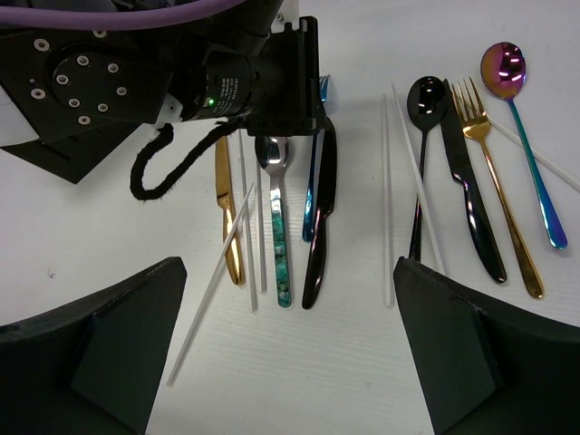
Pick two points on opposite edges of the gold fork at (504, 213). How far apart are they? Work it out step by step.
Physical span ≈ 19.0 cm
Opposite edges: (468, 104), (532, 296)
Apparent span = √((532 - 468)² + (296 - 104)²) = 202 px
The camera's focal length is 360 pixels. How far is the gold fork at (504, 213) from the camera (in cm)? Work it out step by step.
Depth = focal length · physical span / apparent span = 360 · 19.0 / 202 = 33.9 cm
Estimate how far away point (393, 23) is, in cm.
42.6
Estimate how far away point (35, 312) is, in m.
0.472
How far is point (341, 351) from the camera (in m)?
0.319
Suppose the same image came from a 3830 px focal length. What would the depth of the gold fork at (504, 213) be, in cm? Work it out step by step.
Depth = focal length · physical span / apparent span = 3830 · 19.0 / 202 = 360.2 cm
